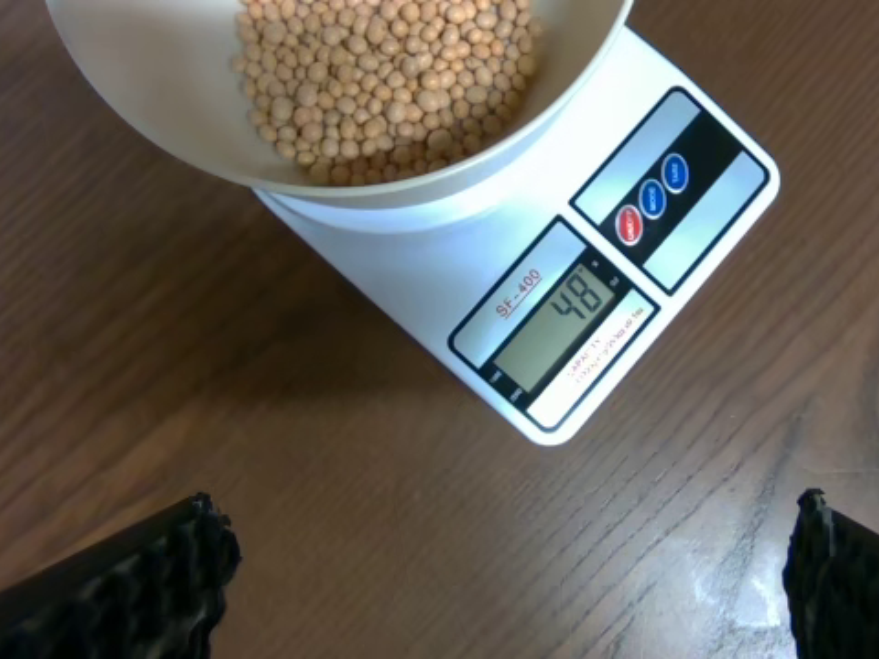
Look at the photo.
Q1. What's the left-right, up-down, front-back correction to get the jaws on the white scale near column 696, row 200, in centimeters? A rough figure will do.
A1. Right: 7cm, up: 1cm, forward: 17cm

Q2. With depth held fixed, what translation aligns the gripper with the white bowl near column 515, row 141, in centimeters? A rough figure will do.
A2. Right: 0cm, up: 5cm

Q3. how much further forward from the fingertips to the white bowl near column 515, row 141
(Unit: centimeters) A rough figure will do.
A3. Roughly 9cm

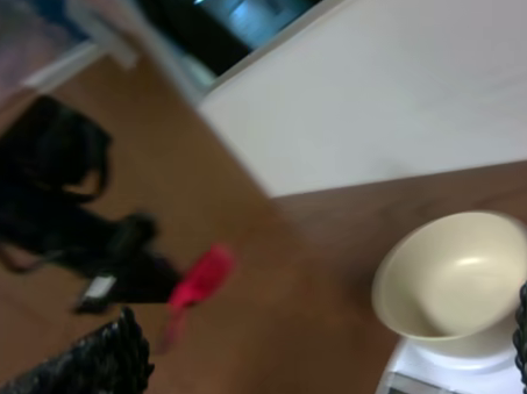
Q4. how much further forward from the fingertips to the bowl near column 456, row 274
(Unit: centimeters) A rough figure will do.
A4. Roughly 31cm

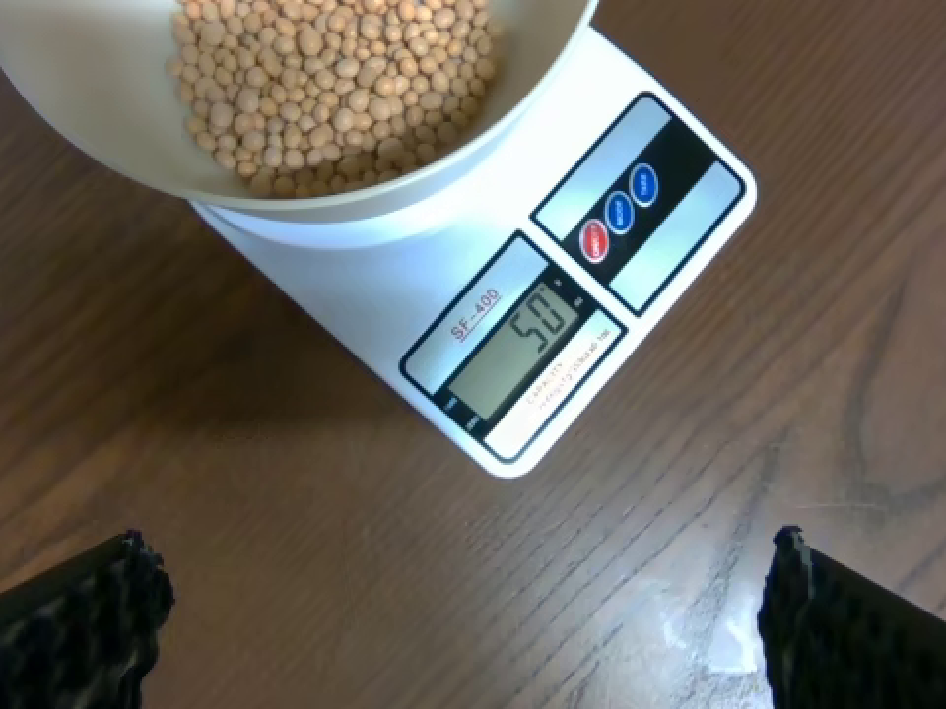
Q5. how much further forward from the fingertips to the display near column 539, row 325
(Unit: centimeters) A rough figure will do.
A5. Roughly 15cm

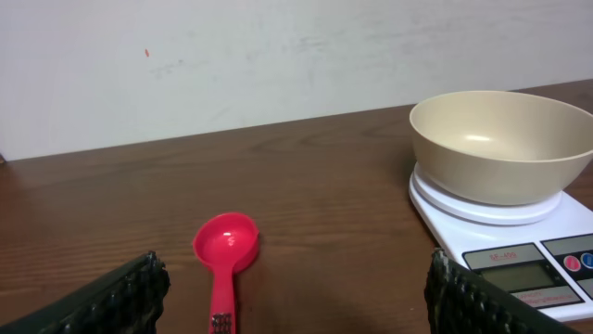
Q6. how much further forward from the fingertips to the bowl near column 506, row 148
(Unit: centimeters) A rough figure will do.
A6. Roughly 26cm

